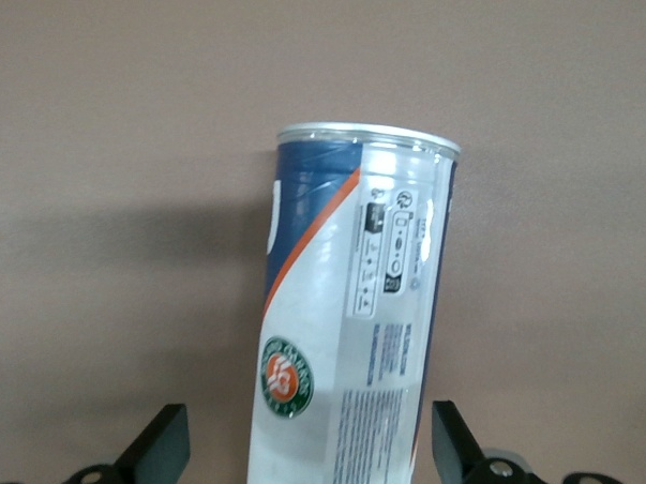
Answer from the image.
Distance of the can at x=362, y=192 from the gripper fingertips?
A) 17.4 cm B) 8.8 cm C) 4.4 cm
B

